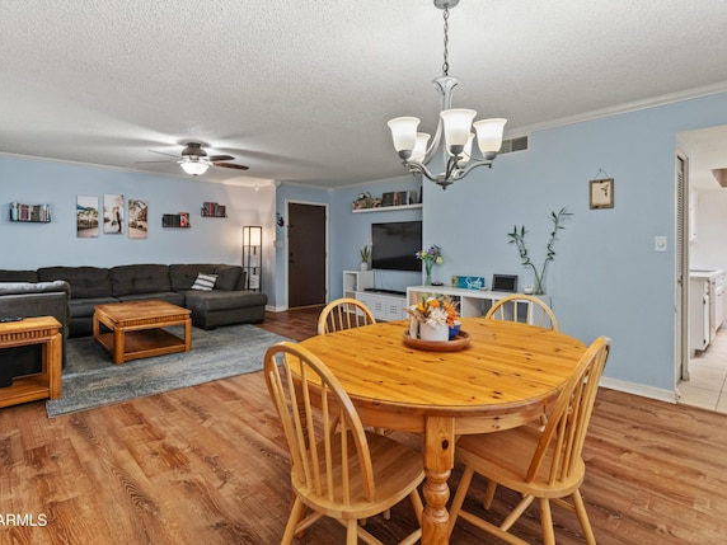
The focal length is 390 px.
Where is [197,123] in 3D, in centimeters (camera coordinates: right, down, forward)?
(-157, -141, 373)

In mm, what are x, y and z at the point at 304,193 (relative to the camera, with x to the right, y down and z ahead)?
(-1109, -1475, 7363)

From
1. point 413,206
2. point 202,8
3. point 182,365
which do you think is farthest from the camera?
point 413,206

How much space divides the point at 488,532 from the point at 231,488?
1209 millimetres

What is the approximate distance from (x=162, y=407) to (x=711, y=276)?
563 cm

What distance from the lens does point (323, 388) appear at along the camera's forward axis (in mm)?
1239

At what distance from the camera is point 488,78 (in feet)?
8.92

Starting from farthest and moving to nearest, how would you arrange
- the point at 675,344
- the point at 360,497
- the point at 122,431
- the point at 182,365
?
the point at 182,365
the point at 675,344
the point at 122,431
the point at 360,497

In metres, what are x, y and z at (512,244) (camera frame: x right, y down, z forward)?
(1.50, -0.28, 3.97)

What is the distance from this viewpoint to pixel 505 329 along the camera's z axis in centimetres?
225

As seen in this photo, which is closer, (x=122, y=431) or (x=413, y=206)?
(x=122, y=431)

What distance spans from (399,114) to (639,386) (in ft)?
9.88

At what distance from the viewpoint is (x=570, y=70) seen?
102 inches

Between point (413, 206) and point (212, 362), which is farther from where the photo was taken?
point (413, 206)

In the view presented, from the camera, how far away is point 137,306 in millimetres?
4573

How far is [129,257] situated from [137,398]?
3.67 m

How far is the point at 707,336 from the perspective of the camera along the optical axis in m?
4.39

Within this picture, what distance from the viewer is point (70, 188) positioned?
5443 millimetres

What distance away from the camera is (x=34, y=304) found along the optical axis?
3.31m

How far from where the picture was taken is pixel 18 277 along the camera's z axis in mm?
4891

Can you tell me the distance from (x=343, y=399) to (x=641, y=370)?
310 centimetres

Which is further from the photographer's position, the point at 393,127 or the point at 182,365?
the point at 182,365

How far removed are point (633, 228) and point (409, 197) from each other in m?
3.36
